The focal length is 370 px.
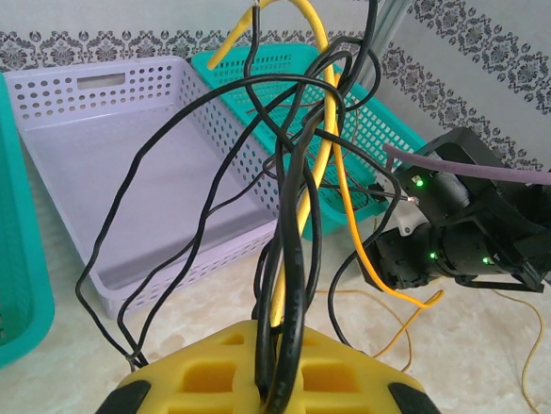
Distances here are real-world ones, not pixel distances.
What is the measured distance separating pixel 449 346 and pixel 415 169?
299 millimetres

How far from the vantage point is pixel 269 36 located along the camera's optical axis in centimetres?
68.6

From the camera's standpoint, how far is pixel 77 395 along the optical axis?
0.326m

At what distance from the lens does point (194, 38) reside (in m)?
0.605

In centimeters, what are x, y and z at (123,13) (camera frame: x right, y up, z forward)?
(-21.5, 27.4, 51.5)

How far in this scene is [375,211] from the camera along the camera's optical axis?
45.5cm

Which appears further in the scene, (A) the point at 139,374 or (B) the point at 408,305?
(B) the point at 408,305

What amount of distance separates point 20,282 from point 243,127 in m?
0.307

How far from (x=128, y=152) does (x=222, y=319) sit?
10.85 inches

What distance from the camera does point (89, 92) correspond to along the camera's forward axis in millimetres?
516

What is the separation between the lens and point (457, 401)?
43.5 centimetres

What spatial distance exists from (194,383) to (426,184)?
10.68 inches

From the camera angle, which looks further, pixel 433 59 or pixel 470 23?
pixel 433 59

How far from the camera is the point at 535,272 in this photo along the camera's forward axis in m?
0.281

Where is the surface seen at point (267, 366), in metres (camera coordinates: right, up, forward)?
(-0.001, -0.029, 0.068)

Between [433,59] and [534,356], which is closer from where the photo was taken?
[534,356]

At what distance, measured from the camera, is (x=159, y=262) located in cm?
43.1

